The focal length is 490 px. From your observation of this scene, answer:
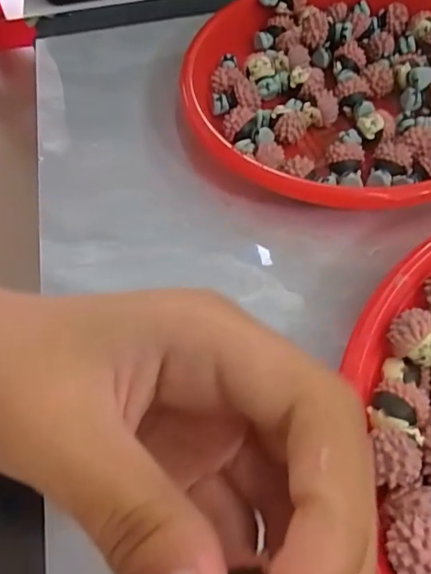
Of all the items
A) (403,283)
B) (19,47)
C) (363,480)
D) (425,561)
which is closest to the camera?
(363,480)

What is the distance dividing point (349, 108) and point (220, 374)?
22.9 cm

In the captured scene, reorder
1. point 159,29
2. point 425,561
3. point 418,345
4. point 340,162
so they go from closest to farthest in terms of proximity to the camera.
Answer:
point 425,561 → point 418,345 → point 340,162 → point 159,29

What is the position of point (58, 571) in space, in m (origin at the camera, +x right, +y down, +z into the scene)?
(-0.052, 0.095, 0.167)

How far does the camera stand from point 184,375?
10.9cm

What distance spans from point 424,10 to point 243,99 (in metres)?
0.14

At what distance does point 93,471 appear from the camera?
0.10m

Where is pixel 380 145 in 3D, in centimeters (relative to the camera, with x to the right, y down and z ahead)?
(8.6, -7.3, 25.1)

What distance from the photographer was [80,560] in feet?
0.55

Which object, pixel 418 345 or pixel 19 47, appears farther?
pixel 19 47

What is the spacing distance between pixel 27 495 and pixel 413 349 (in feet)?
0.96

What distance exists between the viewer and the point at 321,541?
0.08m

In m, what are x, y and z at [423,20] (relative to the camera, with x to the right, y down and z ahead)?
(0.134, -0.170, 0.308)

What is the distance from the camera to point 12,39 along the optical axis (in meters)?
1.70

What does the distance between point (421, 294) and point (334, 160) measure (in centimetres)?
9.0

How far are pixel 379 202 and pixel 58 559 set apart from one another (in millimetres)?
196

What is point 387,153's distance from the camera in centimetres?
24.6

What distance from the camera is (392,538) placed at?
139 mm

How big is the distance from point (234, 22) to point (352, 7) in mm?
80

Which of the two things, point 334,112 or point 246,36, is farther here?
point 246,36

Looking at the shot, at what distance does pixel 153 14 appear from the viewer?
1.213 feet

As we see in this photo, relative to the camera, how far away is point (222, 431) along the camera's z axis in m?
0.12

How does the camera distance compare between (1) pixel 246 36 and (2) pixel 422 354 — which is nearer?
(2) pixel 422 354
